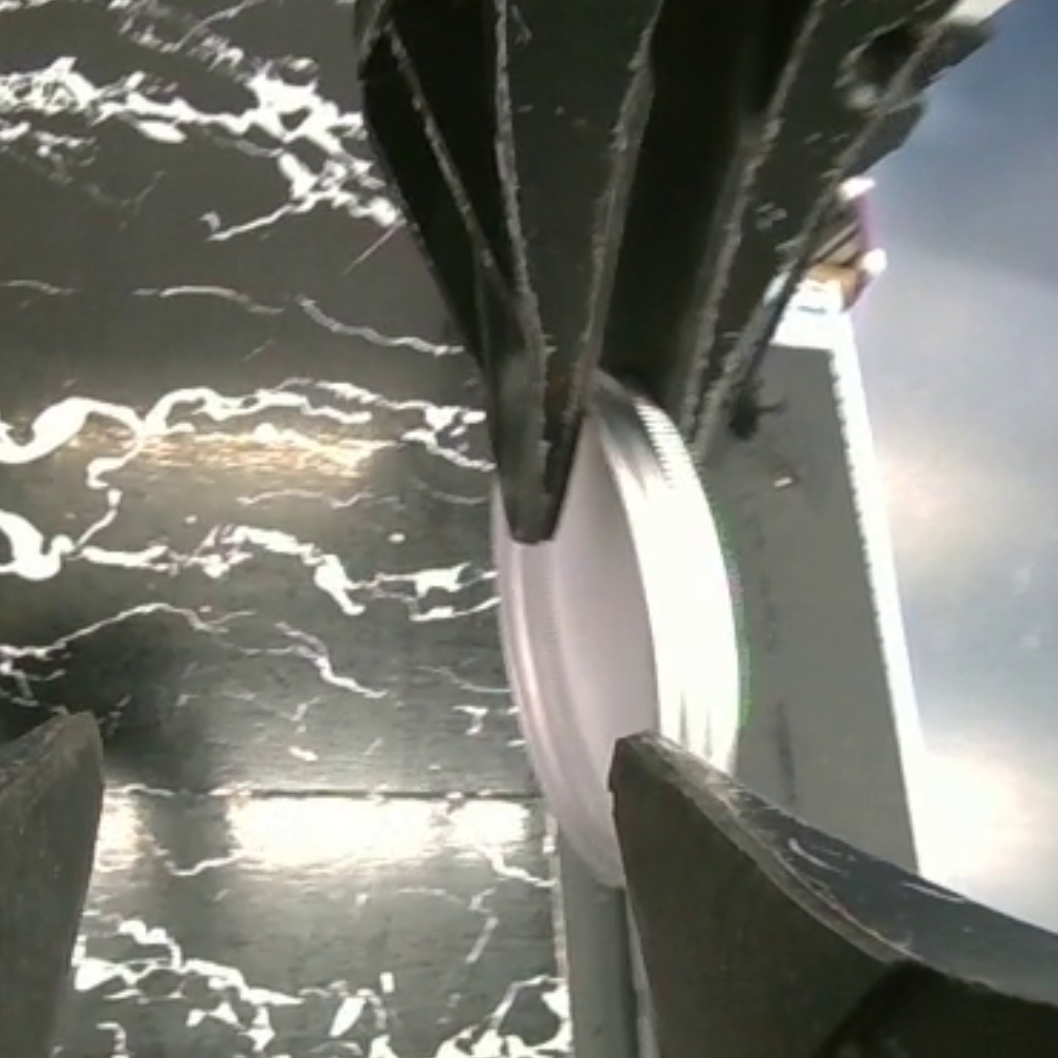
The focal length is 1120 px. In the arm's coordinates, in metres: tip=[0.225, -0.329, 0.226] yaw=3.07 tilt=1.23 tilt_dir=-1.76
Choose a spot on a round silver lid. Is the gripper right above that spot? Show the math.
Round silver lid: pixel (619, 613)
Spot straight below the gripper: (150, 896)
Error right in the picture ≈ 0.034 m
Error up in the picture ≈ 0.020 m
Picture right, in the arm's axes = (cos(yaw), sin(yaw)) = (cos(3.07), sin(3.07)) = (-0.997, 0.072)
Picture up, in the arm's axes = (-sin(yaw), cos(yaw)) = (-0.072, -0.997)
Move = error right · picture right + error up · picture up = 0.034 · (-0.997, 0.072) + 0.020 · (-0.072, -0.997) = (-0.035, -0.017) m
Goal = tip + move = (0.225, -0.329) + (-0.035, -0.017) = (0.190, -0.346) m
Distance to move = √((-0.035)² + (-0.017)²) = 0.039 m
Lined up (within 0.02 m)? 0.039 ≥ 0.02, so no
